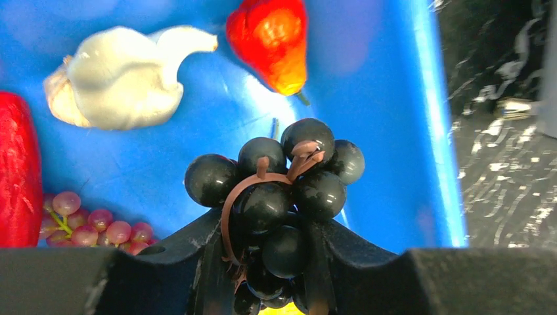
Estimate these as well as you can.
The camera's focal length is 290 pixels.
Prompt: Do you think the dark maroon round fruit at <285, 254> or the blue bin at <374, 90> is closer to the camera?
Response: The dark maroon round fruit.

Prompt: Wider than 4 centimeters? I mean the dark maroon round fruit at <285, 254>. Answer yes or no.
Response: No.

